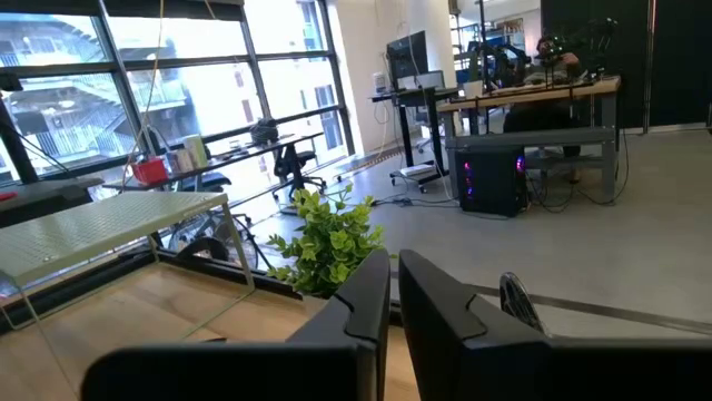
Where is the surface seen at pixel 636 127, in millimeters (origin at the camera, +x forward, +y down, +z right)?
(4080, -832, 3138)

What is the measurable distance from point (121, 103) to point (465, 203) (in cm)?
326.7

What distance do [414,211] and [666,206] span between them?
71.51 inches

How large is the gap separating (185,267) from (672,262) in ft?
7.54

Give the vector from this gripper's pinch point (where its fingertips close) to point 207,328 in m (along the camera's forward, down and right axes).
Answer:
(0.353, 0.147, -0.212)

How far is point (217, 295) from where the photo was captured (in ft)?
1.78

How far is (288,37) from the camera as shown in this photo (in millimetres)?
4431

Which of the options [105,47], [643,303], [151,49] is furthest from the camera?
[151,49]

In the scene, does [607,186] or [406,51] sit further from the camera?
[406,51]

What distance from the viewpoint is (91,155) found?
124.96 inches

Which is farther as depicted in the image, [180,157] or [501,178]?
[501,178]

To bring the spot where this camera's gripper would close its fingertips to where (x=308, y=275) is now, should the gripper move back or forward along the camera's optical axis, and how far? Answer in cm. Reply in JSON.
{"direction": "forward", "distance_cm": 22.8}

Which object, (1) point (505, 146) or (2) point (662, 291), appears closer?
(2) point (662, 291)

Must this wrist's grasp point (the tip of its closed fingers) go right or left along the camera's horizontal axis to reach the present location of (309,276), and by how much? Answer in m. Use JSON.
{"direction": "left", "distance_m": 0.060}

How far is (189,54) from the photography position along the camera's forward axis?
3689mm

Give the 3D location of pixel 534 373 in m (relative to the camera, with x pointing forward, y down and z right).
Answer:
(0.037, 0.018, 0.018)

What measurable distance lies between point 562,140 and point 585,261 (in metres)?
1.00

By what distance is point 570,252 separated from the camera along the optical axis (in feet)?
7.05

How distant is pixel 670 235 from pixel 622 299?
0.81 m

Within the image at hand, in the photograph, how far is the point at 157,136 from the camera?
10.899 ft

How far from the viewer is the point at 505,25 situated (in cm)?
400.0

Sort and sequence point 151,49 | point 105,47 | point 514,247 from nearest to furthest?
1. point 514,247
2. point 105,47
3. point 151,49

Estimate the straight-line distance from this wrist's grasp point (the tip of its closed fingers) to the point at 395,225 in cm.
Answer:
291.9

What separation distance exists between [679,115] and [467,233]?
315.7cm

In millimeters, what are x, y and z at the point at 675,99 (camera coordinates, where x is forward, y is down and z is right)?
(3837, -1083, 3371)

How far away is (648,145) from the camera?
384.5 cm

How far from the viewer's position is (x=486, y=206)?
2.89m
